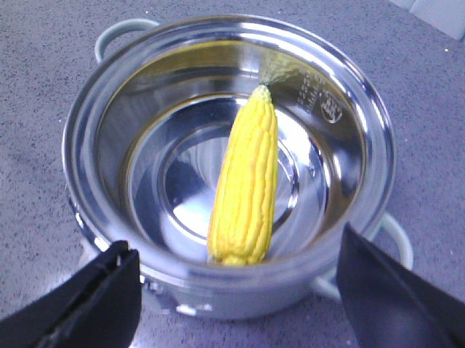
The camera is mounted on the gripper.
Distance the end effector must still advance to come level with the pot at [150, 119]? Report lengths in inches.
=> Something like 9.1 in.
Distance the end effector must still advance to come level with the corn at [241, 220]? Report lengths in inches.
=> Something like 5.4 in.
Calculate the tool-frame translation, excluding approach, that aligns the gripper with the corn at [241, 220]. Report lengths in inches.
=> Go 0.2 in to the right and 2.4 in down.
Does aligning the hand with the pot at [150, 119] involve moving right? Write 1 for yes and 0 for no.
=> 0
